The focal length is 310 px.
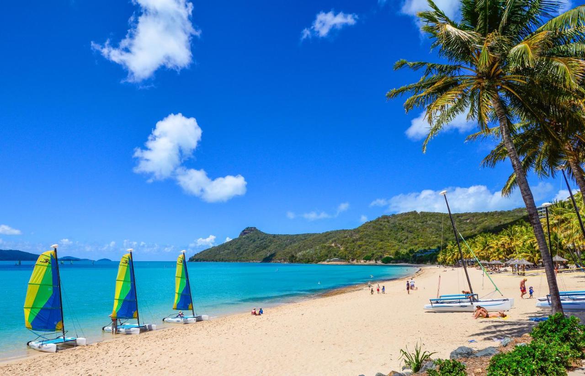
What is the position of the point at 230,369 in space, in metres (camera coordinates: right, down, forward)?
(-2.46, 7.15, 12.40)

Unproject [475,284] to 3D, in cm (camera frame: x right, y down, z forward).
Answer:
(2333, 1229, 3997)

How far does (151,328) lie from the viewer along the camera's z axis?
23.1 metres

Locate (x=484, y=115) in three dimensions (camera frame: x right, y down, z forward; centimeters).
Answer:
(627, -238, 1025)

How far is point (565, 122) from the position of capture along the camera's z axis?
1020 centimetres

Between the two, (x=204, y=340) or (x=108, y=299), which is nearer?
(x=204, y=340)

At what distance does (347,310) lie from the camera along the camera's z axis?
25469mm

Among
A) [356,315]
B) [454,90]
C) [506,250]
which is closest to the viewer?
[454,90]

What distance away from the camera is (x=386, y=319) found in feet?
65.7

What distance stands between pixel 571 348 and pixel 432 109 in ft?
23.6

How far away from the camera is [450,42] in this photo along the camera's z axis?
10.9 metres

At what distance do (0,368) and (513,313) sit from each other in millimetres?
26516

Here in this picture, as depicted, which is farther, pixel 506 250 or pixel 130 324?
pixel 506 250

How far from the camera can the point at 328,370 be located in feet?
36.6

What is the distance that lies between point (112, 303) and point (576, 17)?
164 ft

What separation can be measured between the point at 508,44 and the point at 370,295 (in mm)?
32293

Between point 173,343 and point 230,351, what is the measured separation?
4826 millimetres

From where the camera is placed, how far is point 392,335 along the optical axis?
1545 cm

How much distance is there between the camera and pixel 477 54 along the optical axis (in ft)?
35.6

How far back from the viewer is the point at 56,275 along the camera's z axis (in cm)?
1842

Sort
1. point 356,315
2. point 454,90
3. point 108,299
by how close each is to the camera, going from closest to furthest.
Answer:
1. point 454,90
2. point 356,315
3. point 108,299

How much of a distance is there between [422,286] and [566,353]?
140 ft

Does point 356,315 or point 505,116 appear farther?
point 356,315
